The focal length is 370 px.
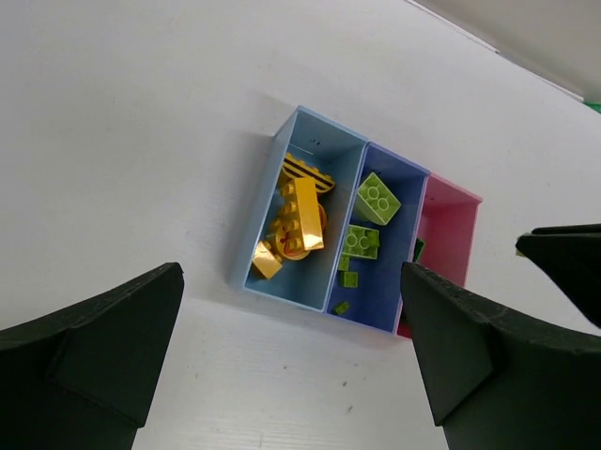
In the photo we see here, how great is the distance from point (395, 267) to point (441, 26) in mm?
368

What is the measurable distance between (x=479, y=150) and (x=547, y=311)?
25.3cm

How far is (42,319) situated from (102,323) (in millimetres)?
14

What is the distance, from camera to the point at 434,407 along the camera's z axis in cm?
11.4

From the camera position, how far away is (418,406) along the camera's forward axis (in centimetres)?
42.2

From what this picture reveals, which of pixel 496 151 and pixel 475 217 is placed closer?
pixel 475 217

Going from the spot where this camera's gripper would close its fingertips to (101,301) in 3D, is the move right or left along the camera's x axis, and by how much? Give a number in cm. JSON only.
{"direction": "left", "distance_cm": 5.0}

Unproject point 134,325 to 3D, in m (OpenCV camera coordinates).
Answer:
(-0.051, 0.029, 0.110)

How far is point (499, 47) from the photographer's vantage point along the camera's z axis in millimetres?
557

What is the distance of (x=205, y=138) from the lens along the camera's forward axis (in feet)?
1.187

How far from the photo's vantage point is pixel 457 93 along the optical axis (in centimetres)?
50.5

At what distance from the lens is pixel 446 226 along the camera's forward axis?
42.5 cm

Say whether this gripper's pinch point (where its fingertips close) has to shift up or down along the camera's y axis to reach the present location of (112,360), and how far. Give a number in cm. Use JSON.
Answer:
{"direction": "down", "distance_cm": 1.8}

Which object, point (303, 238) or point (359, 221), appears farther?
point (359, 221)

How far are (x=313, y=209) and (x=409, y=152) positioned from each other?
7.92 inches

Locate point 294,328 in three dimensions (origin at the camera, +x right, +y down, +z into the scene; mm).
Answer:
(-9, 100, 375)

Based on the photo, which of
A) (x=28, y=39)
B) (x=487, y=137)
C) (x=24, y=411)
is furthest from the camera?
(x=487, y=137)

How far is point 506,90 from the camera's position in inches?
21.45

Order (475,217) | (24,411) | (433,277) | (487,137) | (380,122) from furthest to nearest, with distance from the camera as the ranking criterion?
(487,137) → (380,122) → (475,217) → (433,277) → (24,411)

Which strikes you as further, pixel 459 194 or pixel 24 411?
pixel 459 194

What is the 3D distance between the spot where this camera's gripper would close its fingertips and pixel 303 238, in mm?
167

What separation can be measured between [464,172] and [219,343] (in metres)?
0.379

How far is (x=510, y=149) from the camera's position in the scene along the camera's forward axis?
1.754ft

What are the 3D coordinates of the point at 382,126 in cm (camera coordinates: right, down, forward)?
(9.7, -12.7, 44.8)

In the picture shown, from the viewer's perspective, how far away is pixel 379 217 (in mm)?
374

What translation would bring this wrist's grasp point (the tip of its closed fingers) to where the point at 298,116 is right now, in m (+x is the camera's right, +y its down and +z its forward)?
(0.001, -0.119, 0.183)

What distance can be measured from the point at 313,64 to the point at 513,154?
0.328m
